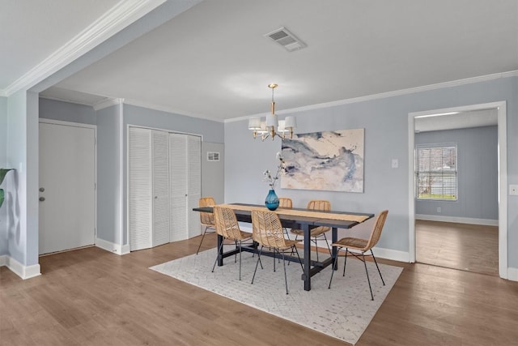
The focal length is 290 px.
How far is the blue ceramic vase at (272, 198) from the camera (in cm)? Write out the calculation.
Endpoints: (272, 188), (272, 210)
Physical span ≈ 29.2 cm
Apparent span = 210 - 188 = 22 px
Depth = focal length · physical span / apparent span = 290 · 29.2 / 22 = 384.9 cm
